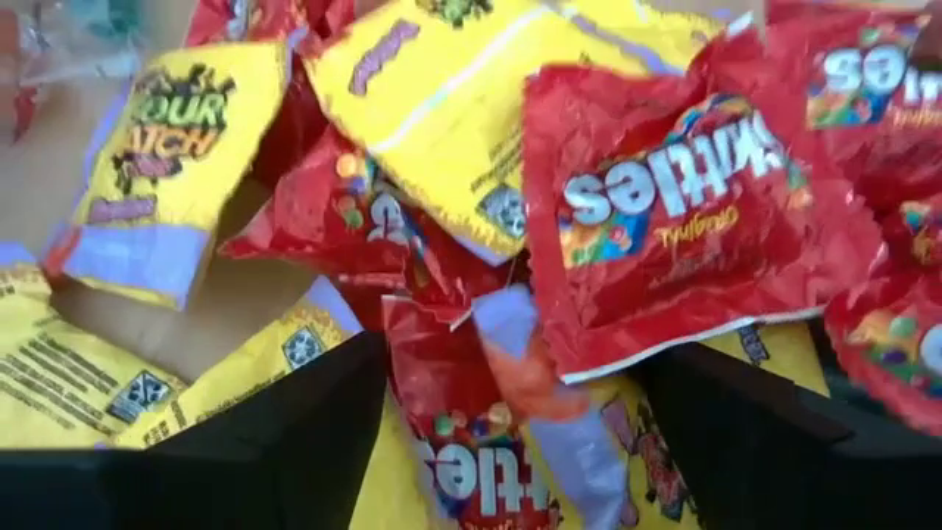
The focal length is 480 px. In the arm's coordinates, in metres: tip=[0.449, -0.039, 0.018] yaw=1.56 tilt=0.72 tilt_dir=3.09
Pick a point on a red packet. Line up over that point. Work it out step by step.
Red packet: at (448, 440)
Where the gripper would land: (519, 353)
Gap right in the picture ≈ -0.016 m
Gap up in the picture ≈ -0.019 m
Picture right, in the arm's axes = (cos(yaw), sin(yaw)) = (cos(1.56), sin(1.56)) = (0.011, 1.000)
Picture up, in the arm's axes = (-sin(yaw), cos(yaw)) = (-1.000, 0.011)
Move = gap right · picture right + gap up · picture up = -0.016 · (0.011, 1.000) + (-0.019) · (-1.000, 0.011) = (0.019, -0.016) m
Target = tip + move = (0.449, -0.039) + (0.019, -0.016) = (0.468, -0.055) m
Distance to move = √(0.019² + (-0.016)²) = 0.025 m
Lined up already (within 0.02 m)? 0.025 ≥ 0.02, so no
